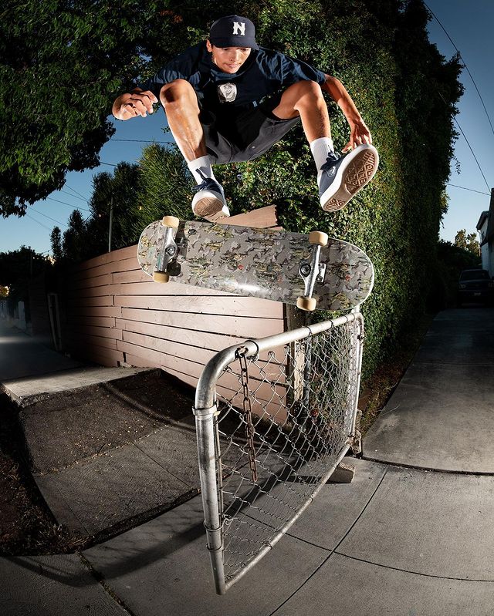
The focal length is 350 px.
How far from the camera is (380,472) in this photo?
2570 mm

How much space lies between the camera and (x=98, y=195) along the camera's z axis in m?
6.19

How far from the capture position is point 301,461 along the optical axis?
278cm

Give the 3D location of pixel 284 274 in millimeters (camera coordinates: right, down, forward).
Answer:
(228, -207, 2150)

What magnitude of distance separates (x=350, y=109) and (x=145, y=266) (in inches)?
67.1

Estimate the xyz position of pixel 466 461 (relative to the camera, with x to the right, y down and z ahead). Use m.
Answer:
(1.60, 1.12, 2.57)

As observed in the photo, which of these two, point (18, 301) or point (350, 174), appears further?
point (18, 301)

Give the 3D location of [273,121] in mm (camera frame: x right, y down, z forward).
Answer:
(167, -1172, 2215)

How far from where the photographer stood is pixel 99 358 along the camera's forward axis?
6.79 metres

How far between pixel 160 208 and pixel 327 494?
12.1 ft

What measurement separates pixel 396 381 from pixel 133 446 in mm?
2999

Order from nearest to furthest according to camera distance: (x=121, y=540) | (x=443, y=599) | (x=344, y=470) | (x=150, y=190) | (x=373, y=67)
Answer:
(x=443, y=599)
(x=121, y=540)
(x=344, y=470)
(x=373, y=67)
(x=150, y=190)

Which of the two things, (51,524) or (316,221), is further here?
(316,221)

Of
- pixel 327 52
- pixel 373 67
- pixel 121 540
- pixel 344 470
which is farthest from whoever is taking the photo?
pixel 373 67

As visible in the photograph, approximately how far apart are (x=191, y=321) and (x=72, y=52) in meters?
2.44

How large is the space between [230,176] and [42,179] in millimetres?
1484

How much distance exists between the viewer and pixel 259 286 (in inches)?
88.3

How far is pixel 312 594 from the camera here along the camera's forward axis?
1.61 m

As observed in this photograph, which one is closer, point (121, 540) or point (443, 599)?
point (443, 599)

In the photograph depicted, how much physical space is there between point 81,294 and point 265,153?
19.4 feet

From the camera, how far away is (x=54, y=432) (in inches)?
128

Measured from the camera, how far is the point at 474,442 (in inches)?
110

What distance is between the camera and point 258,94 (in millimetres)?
2092
